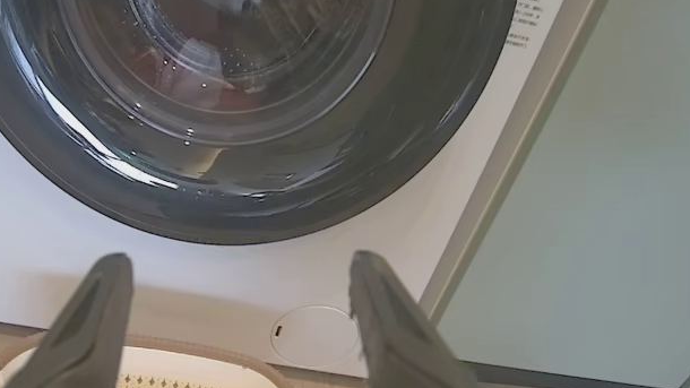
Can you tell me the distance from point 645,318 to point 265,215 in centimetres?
54.1

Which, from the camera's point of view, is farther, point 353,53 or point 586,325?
point 586,325

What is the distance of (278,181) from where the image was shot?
0.554m

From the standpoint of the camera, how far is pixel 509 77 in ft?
1.845

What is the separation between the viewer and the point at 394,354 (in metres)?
0.083

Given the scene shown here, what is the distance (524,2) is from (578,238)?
0.299 metres

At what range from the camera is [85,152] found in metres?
0.520

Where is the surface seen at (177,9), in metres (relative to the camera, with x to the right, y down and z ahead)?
(-0.158, -0.174, 0.507)

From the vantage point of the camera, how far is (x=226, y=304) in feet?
2.205

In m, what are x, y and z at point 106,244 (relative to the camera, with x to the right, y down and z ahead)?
(-0.272, 0.058, 0.602)

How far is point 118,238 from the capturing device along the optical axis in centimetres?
60.1

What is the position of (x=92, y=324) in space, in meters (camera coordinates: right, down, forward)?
(-0.040, 0.021, 0.082)

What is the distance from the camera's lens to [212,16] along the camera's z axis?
515mm

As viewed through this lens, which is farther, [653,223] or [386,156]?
[653,223]

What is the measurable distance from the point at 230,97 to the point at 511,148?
30.0cm

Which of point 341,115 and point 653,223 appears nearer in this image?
point 341,115

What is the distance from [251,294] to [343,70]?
0.295 meters

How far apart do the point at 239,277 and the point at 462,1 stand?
0.381 meters

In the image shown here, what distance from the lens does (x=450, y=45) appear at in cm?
50.3

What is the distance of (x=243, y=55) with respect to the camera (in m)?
0.536

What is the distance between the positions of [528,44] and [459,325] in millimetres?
366
